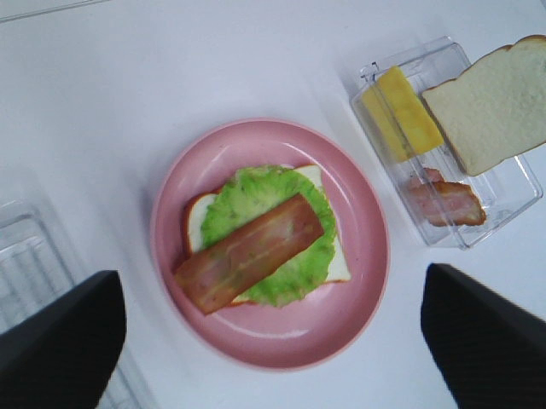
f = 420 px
The distance between the lens and the point at (397, 131) is 397 millimeters.
The distance between the lens and the bacon strip at (252, 251) is 329 millimeters.
The distance between the lens and the pink plate at (257, 349) is 336 millimeters.
The distance between the lens and the point at (22, 277) is 299 millimeters.
The distance between the lens and the point at (536, 279) is 483 millimeters.
